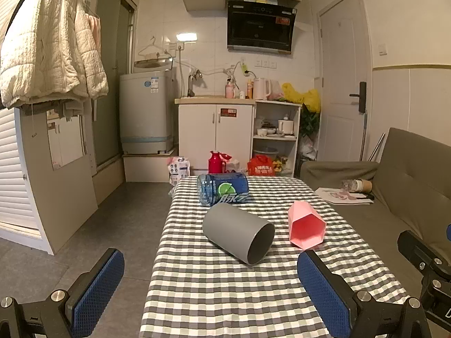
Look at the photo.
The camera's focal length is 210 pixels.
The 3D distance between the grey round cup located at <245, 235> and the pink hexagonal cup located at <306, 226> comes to 134 millimetres.
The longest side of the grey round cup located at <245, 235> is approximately 115 millimetres.
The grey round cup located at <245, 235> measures 66 millimetres across.
